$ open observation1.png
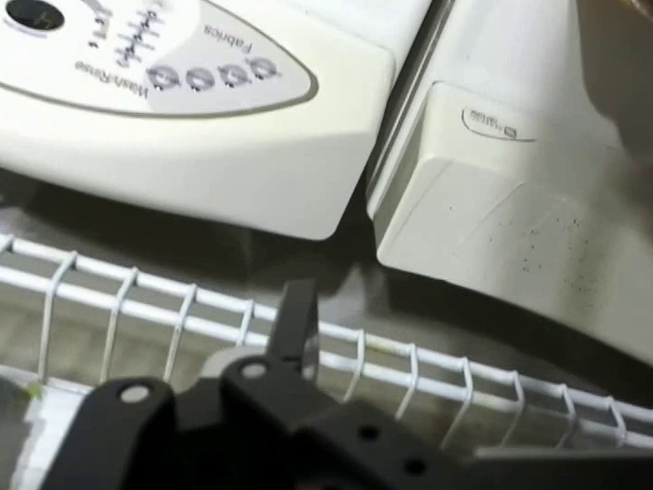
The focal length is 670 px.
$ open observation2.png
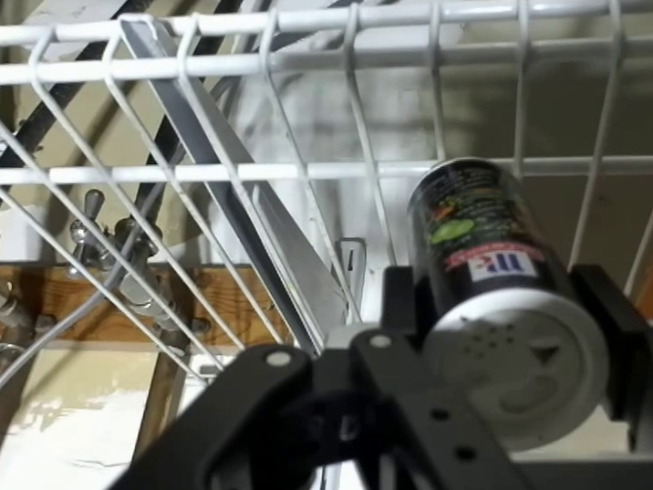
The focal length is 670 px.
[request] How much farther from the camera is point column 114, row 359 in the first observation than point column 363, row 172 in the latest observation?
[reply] 2.6 in
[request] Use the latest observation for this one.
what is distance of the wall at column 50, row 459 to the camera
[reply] 19.1 in
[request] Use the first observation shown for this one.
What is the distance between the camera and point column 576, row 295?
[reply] 20.6 in
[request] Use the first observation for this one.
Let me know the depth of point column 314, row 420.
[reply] 3.8 in
